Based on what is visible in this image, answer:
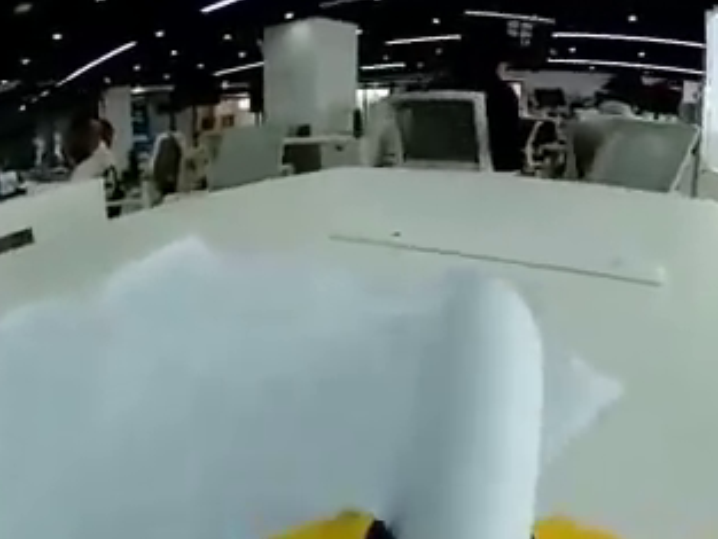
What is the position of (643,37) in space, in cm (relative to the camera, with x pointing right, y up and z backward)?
(315.5, 282.9, -445.8)

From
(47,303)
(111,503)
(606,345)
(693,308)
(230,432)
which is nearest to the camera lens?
(111,503)

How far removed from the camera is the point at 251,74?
17.468 feet

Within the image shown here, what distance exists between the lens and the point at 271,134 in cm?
255.9

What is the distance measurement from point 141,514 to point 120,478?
0.077ft

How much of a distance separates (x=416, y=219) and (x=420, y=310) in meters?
0.27

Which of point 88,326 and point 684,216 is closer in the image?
point 88,326

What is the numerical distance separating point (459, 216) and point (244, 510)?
0.46 metres

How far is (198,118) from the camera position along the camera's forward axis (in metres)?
5.47

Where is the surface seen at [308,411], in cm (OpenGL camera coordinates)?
(-2.1, -5.5, -18.3)

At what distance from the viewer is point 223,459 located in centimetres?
15.6

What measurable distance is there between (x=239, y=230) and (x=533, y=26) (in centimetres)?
286.2

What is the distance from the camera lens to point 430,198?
680 millimetres

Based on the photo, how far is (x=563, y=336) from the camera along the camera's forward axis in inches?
9.19

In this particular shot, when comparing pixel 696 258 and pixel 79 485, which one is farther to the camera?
pixel 696 258

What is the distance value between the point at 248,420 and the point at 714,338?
0.24 meters

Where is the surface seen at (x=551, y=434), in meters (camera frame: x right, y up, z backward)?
(0.068, -0.059, -0.155)

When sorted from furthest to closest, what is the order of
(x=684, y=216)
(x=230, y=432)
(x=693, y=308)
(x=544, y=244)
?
1. (x=684, y=216)
2. (x=544, y=244)
3. (x=693, y=308)
4. (x=230, y=432)

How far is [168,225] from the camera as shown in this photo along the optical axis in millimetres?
601

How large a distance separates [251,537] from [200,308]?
0.20 m

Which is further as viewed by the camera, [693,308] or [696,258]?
[696,258]

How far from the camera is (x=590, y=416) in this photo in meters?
0.16

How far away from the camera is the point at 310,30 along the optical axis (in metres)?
5.50
